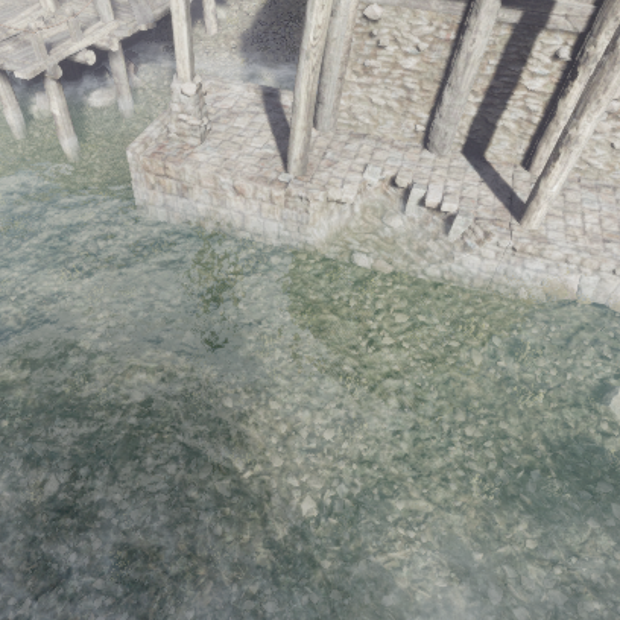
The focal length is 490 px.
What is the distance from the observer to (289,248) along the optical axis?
10888mm

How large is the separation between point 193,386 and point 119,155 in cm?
790

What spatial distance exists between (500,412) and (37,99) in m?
15.1

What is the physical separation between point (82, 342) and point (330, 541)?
224 inches

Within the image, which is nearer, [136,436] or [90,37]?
[136,436]

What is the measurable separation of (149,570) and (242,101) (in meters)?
10.7

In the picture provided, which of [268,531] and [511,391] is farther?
[511,391]

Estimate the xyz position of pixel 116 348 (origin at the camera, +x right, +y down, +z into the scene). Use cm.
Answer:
(-367, 74, 877)

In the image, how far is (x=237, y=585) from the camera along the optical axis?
621 centimetres

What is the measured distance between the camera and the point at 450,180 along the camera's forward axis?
10770mm

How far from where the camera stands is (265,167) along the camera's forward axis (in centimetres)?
1046

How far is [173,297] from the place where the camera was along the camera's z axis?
31.9 feet

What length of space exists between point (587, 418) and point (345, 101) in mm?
8046

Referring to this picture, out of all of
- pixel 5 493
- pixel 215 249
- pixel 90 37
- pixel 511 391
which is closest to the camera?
pixel 5 493

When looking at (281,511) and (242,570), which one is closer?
(242,570)

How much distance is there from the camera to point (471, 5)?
9373 millimetres

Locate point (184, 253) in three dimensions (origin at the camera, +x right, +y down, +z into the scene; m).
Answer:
(-2.83, -1.25, 10.64)

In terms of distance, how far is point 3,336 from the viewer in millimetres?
8775

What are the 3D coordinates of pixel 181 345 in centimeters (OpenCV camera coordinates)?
(-245, 69, 894)

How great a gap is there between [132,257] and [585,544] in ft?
31.3

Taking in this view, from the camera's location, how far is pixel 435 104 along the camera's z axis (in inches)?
431

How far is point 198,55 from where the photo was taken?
16076 mm

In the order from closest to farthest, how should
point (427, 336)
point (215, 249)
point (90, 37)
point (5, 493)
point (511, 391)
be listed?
point (5, 493) < point (511, 391) < point (427, 336) < point (215, 249) < point (90, 37)
